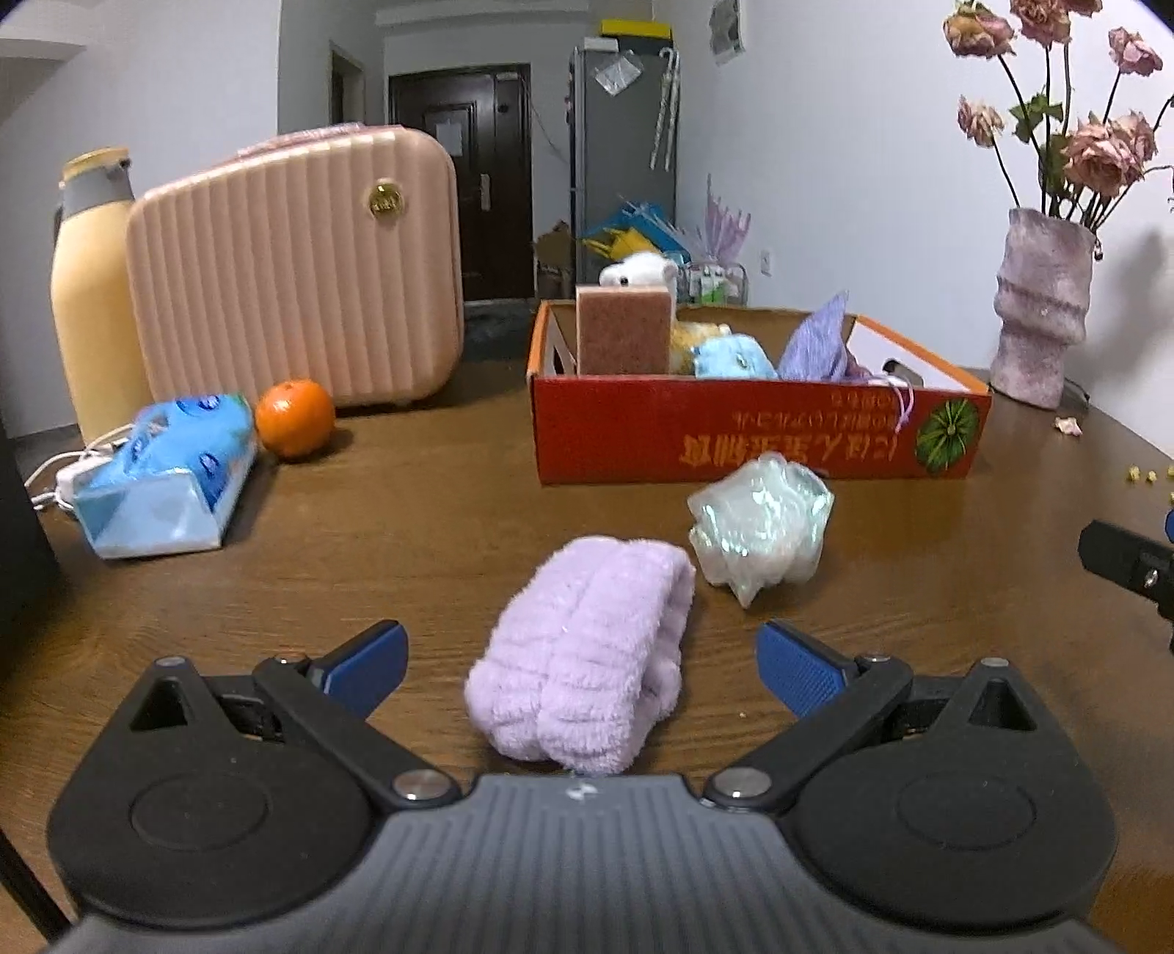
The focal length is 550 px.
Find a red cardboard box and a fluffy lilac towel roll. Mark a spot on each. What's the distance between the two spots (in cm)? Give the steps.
Red cardboard box: at (734, 430), depth ~ 31.8 cm
Fluffy lilac towel roll: at (587, 652), depth ~ 16.5 cm
Difference across the image ~ 12.3 cm
Depth difference = 31.8 - 16.5 = 15.3 cm
Total distance = sqrt(difference across the image**2 + depth difference**2) = sqrt(12.3**2 + 15.3**2) = 19.6 cm
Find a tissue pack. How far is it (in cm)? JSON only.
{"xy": [166, 473], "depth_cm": 24.3}
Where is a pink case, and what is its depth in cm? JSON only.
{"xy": [293, 271], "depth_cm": 36.3}
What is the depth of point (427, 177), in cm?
35.1
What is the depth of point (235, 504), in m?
0.309
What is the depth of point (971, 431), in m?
0.322
